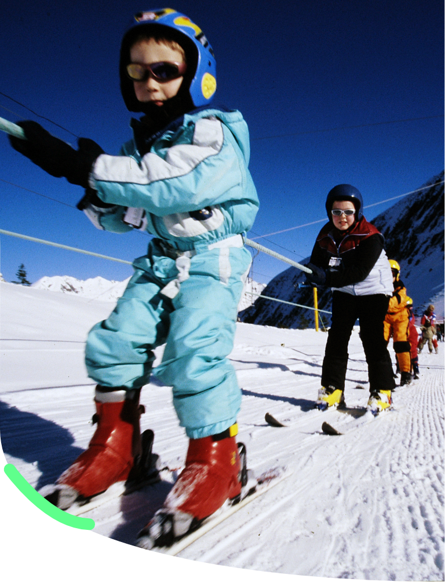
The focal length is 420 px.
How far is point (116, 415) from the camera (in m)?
0.96
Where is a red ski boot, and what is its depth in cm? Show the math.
Position in the image: (104, 449)
Opposite edges: (65, 508), (139, 390)
Apparent size = √((139 − 65)² + (508 − 390)²) = 139 px
Physical size ≈ 31.3 cm
Distance from the camera = focal length × physical size ÷ apparent size = 420 × 31.3 ÷ 139 = 94.6 cm
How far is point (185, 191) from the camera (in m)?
0.90
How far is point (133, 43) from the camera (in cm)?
105.0
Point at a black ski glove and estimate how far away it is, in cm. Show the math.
Position in the image: (57, 153)
Opposite edges: (8, 136), (91, 167)
Apparent size = √((91 − 8)² + (167 − 136)²) = 89 px
Physical size ≈ 18.2 cm
Distance from the camera = focal length × physical size ÷ apparent size = 420 × 18.2 ÷ 89 = 85.9 cm
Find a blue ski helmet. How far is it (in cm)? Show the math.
Position in the image: (190, 46)
Opposite edges: (131, 28), (215, 81)
Apparent size = √((215 − 131)² + (81 − 28)²) = 99 px
Physical size ≈ 25.2 cm
Distance from the camera = focal length × physical size ÷ apparent size = 420 × 25.2 ÷ 99 = 106.9 cm
